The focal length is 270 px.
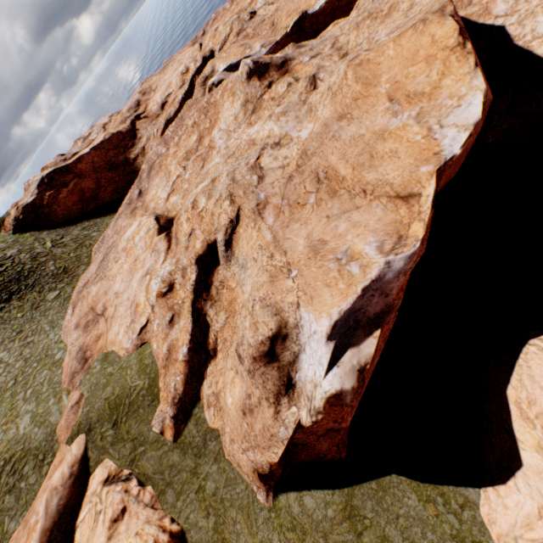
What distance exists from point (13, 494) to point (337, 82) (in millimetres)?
35627

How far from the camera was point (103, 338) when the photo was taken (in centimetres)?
2395

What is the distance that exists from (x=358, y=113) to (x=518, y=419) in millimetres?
17992

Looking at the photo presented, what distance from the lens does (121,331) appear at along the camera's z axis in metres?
22.5

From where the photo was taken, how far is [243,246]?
18.1 m

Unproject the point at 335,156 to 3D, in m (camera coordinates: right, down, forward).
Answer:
(4.12, -7.40, 17.47)

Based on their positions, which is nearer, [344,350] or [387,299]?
[344,350]

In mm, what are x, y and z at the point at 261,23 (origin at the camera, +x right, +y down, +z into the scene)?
(-1454, -36991, 40469)

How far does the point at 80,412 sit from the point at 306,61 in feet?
118

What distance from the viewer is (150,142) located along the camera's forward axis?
45.4 m

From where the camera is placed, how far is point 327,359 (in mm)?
11062

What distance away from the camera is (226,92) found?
32.2 metres

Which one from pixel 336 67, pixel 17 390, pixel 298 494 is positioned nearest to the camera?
pixel 298 494

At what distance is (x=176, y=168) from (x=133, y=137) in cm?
2384

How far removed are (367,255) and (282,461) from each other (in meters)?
11.0

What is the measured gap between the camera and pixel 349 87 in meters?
18.0

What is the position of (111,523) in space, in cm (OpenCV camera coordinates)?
(-857, 1349, 1455)

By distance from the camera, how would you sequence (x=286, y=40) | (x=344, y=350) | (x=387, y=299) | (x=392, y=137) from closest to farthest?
1. (x=344, y=350)
2. (x=387, y=299)
3. (x=392, y=137)
4. (x=286, y=40)

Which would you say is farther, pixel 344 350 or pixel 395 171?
pixel 395 171

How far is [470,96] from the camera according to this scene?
534 inches

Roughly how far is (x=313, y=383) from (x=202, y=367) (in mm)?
9284

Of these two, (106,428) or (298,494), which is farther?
(106,428)

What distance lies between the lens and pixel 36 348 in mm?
27250
